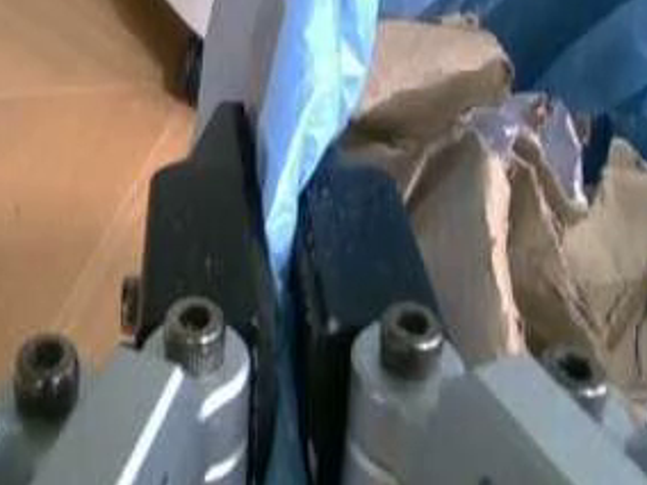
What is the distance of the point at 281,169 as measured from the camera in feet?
0.39

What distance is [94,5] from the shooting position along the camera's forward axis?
66.4 cm

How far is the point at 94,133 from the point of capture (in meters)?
0.60

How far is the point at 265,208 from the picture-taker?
11.7cm

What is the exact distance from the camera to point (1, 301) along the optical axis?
0.50 meters

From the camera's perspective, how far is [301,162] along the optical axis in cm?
12.2
